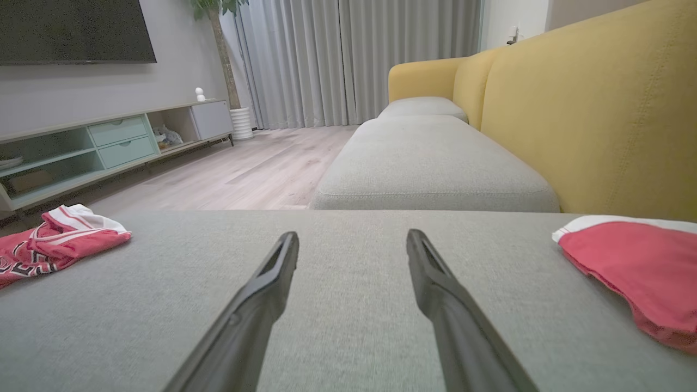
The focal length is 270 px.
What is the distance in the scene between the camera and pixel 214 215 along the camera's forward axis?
0.473 m

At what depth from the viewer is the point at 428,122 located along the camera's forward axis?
1.180 metres

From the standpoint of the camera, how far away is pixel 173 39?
8.385 ft

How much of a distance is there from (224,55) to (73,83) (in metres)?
1.562

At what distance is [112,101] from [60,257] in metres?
2.484

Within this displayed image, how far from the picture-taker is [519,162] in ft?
2.187

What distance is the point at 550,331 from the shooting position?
0.663ft

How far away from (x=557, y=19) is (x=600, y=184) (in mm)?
1293

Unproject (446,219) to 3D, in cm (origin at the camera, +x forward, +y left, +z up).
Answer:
(38.5, -14.0, -0.2)

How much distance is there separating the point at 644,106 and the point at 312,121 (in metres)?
3.709

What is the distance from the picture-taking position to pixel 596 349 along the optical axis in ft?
0.610

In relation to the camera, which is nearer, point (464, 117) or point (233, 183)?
point (464, 117)

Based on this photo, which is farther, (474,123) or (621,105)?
(474,123)

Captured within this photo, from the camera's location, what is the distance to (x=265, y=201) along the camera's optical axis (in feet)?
4.877

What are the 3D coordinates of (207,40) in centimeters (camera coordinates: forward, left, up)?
(297.2, 160.3, 200.8)

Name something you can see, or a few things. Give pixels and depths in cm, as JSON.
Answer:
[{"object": "low TV cabinet", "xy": [109, 141], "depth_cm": 177.2}]

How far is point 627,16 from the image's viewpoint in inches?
17.60

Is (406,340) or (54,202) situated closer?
(406,340)
